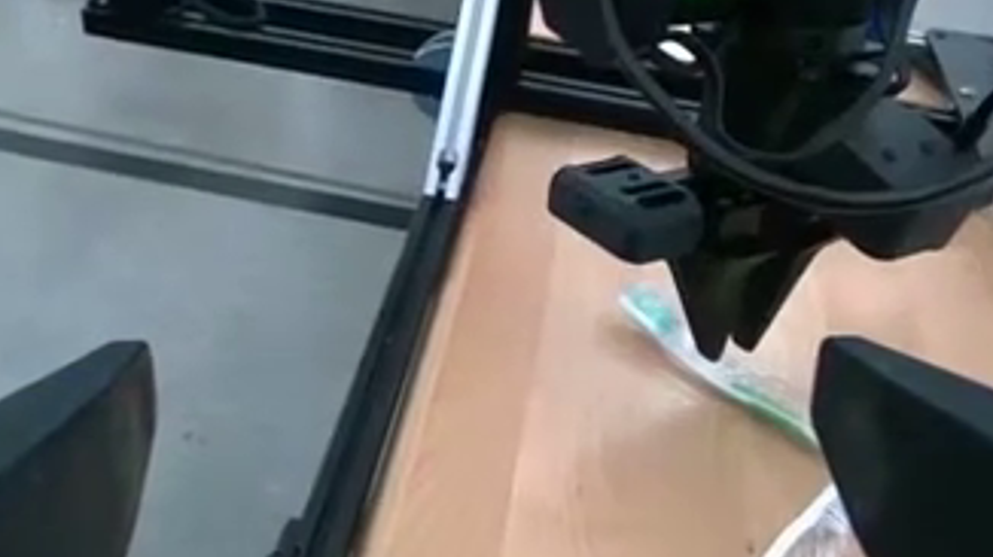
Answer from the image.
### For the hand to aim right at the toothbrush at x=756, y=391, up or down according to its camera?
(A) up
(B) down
(B) down

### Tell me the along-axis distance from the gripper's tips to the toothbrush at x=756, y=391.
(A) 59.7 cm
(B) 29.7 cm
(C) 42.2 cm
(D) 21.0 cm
(B) 29.7 cm

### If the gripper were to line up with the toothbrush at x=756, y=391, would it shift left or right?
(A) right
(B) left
(A) right

